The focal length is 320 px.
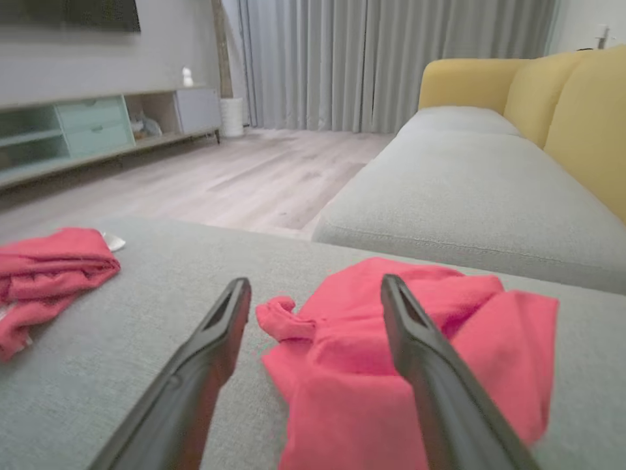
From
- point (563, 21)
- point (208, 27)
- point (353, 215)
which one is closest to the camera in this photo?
point (353, 215)

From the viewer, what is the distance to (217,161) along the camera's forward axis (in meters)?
2.489

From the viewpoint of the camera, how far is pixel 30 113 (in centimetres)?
178.3

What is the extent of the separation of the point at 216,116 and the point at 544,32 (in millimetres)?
2894

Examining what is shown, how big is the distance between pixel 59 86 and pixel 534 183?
8.528 ft

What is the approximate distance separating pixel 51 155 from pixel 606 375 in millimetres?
2472

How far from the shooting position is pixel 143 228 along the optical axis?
48.6cm

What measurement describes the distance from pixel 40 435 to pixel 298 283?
0.228 metres

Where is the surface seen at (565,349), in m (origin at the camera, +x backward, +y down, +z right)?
(-0.241, 0.089, 0.197)

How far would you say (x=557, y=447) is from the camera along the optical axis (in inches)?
6.73

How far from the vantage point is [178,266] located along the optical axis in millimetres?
369

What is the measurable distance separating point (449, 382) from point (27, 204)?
2300 mm

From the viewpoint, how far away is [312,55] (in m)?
3.496

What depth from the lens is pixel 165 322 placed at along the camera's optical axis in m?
0.278

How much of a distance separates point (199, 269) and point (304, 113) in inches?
145.07

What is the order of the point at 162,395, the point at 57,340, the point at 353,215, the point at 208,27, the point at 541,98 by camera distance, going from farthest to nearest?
1. the point at 208,27
2. the point at 541,98
3. the point at 353,215
4. the point at 57,340
5. the point at 162,395

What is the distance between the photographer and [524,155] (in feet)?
3.158

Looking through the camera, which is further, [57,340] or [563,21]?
[563,21]

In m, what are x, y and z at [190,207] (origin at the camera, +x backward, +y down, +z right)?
(-1.620, -0.133, -0.610)

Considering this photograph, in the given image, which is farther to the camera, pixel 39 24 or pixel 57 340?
pixel 39 24

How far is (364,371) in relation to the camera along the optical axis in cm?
12.7

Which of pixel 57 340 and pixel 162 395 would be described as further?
pixel 57 340

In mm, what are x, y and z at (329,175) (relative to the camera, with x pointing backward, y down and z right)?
(-2078, -370, 105)
